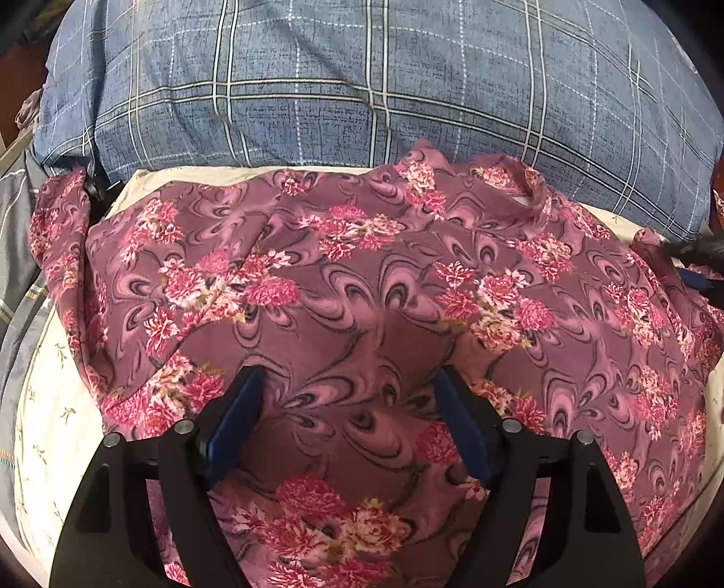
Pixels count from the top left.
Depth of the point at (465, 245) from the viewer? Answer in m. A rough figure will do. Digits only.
0.16
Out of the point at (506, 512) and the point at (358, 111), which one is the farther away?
point at (358, 111)
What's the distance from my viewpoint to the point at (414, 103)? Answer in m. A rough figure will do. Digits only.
0.20
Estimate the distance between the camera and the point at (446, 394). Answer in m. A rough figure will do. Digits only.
0.09
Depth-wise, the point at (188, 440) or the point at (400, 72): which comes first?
point at (188, 440)
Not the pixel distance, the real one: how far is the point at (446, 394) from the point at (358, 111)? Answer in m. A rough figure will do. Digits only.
0.24
